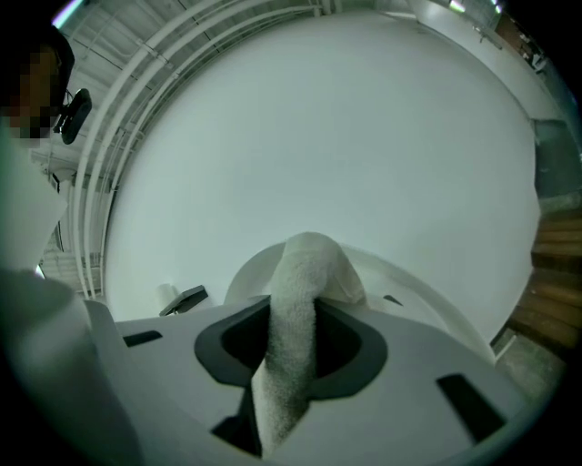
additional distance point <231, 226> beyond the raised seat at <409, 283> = 10.4 inches
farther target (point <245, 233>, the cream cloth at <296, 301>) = point <245, 233>
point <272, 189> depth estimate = 14.8 inches
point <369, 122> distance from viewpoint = 12.3 inches
